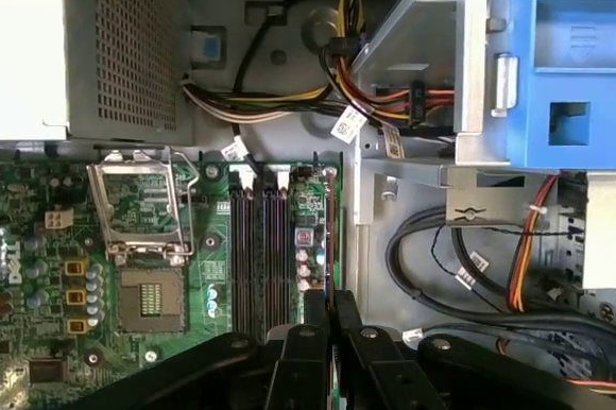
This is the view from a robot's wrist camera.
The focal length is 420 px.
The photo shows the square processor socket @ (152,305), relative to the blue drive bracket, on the left.
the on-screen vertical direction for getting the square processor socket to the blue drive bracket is up
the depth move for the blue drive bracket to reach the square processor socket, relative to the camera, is farther
